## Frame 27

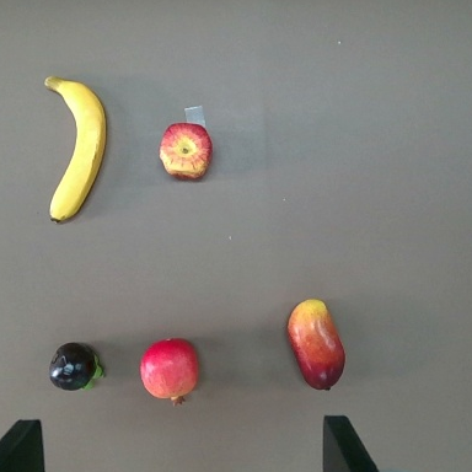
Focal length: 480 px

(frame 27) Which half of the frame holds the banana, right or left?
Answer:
left
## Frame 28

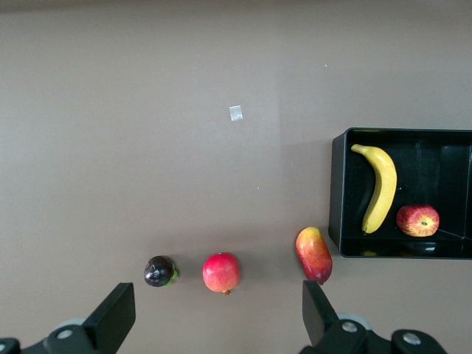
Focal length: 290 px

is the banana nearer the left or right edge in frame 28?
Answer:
right
